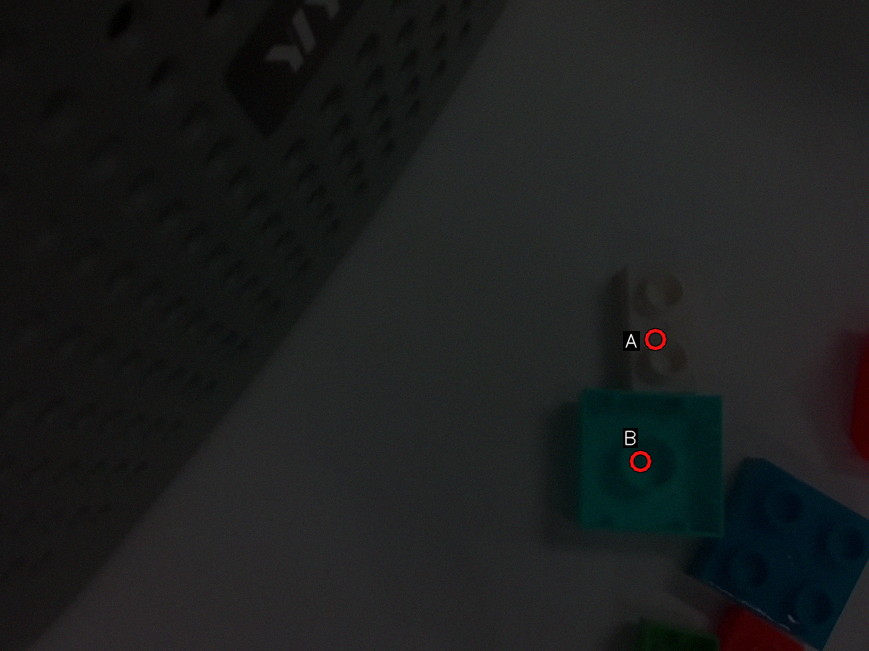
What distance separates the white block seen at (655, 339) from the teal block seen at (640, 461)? It's about 2.9cm.
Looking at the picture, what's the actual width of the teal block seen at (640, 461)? Somewhere near 3.3cm.
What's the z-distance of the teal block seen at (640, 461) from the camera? 19.4cm, roughly.
